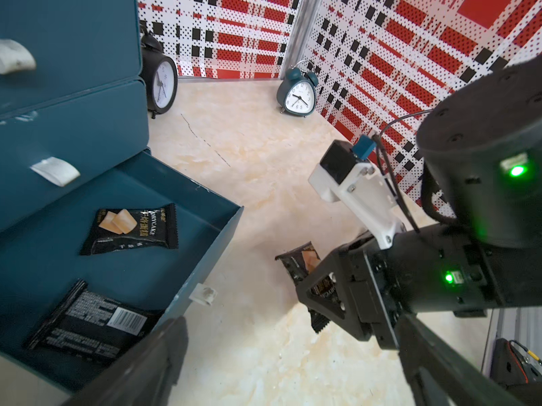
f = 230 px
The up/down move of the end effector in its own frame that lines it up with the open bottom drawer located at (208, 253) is 5.0 cm down.
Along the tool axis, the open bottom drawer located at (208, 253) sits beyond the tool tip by 10.8 cm.
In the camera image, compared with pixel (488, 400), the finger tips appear higher.
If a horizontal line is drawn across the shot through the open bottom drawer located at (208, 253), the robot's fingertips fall below it.
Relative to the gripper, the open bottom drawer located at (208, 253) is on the left.
